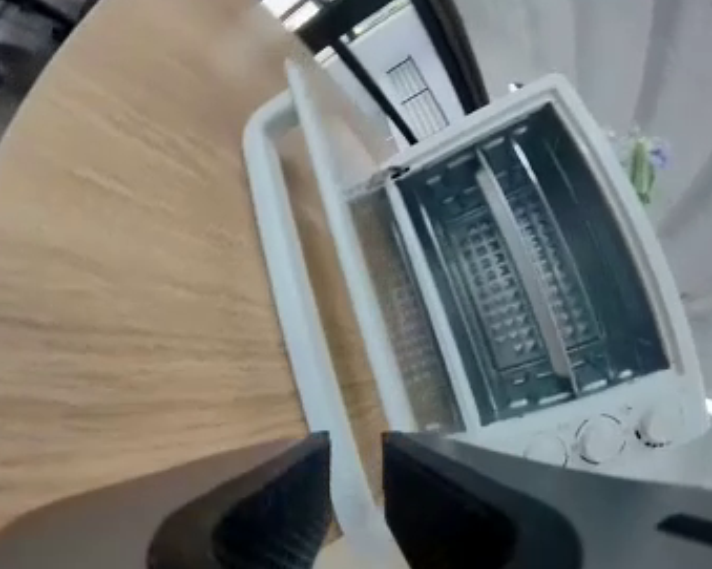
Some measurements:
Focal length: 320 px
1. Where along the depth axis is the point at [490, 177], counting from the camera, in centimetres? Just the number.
34.7
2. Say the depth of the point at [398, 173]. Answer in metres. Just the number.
0.381
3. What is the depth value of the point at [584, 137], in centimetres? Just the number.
27.2
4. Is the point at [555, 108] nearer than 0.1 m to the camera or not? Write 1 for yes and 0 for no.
0
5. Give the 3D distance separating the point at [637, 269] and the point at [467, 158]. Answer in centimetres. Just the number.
22.1
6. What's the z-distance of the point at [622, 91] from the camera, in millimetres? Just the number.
3685
